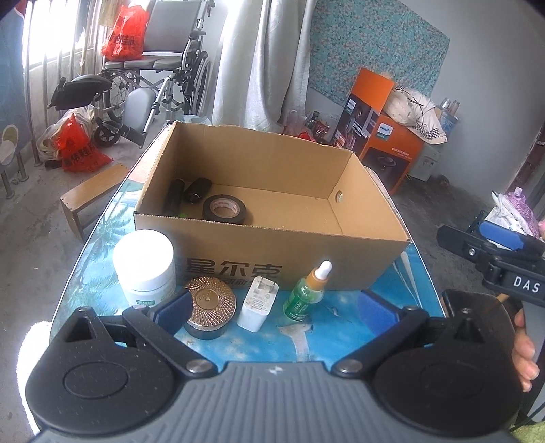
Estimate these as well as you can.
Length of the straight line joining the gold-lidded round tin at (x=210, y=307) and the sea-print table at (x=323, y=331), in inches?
Straight line: 6.1 in.
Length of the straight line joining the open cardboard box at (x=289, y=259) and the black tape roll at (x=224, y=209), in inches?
Straight line: 6.8 in.
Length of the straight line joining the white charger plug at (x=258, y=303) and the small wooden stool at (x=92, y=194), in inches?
Straight line: 31.5 in.
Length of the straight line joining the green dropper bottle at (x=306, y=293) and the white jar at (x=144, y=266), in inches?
Straight line: 6.7 in.
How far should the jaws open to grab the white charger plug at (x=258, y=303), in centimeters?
My estimate is 3.0 cm.
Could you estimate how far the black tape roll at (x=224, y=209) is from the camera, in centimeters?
41.1 cm, roughly.
